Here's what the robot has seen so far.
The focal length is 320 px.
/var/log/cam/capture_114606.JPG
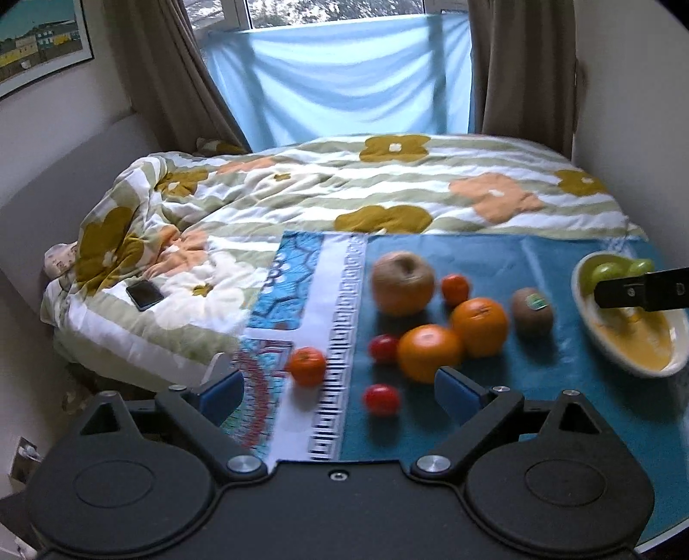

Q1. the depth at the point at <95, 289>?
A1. 75.8 cm

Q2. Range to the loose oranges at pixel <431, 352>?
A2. 26.7 cm

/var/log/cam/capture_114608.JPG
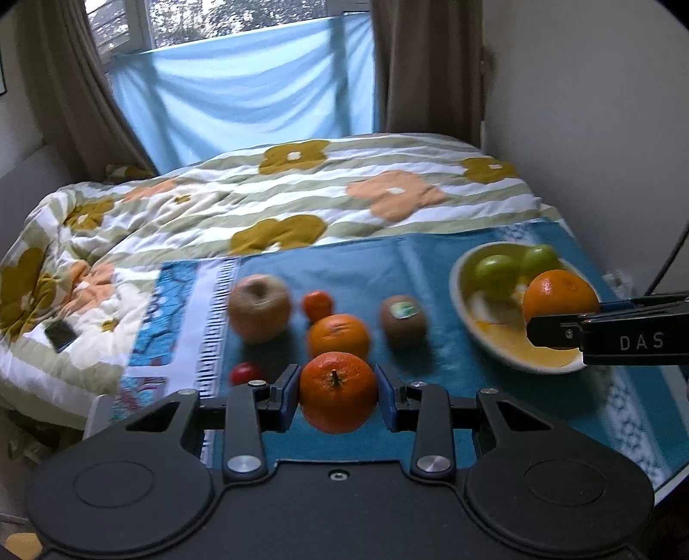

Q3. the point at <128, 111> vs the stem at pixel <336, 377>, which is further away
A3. The point at <128, 111>

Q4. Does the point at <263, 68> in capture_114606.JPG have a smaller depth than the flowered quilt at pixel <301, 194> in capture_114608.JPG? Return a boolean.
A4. False

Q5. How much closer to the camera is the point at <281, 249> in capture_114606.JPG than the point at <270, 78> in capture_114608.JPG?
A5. 78.2 cm

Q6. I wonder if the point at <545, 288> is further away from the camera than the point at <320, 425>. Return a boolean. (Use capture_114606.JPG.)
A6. True

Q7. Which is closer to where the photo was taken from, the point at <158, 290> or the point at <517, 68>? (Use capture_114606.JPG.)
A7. The point at <158, 290>

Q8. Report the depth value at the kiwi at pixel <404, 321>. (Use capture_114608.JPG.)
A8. 30.4 cm

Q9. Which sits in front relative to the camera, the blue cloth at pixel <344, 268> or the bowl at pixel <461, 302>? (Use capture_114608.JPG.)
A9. The bowl

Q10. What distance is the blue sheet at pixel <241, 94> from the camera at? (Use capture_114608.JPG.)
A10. 127.9 cm

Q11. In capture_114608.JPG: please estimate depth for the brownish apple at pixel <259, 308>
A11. 30.2 cm

